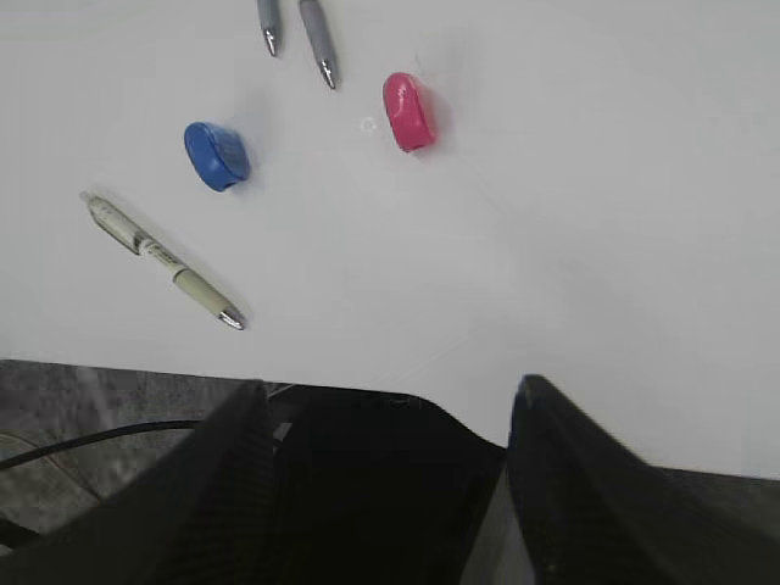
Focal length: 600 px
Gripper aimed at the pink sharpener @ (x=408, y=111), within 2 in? Yep
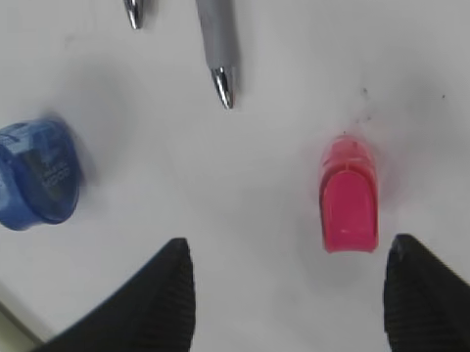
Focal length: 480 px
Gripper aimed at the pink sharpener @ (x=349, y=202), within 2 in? Yep
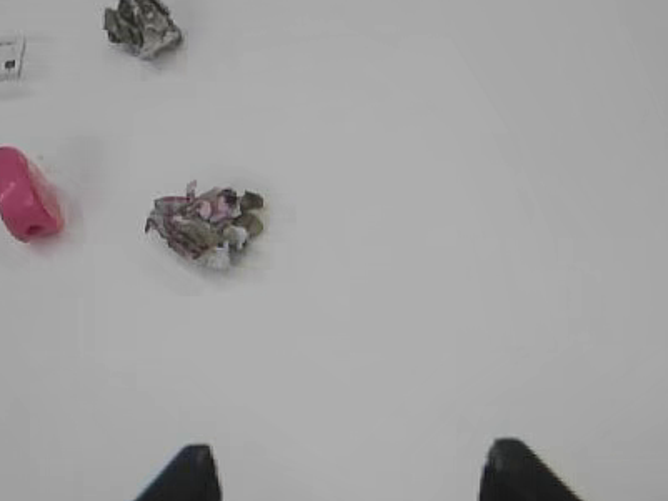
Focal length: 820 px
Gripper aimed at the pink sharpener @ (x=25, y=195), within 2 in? Nope
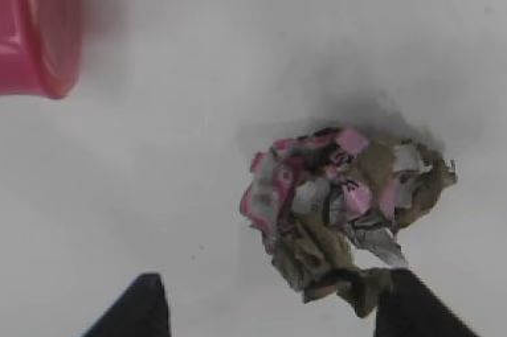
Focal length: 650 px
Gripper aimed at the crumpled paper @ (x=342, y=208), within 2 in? Yep
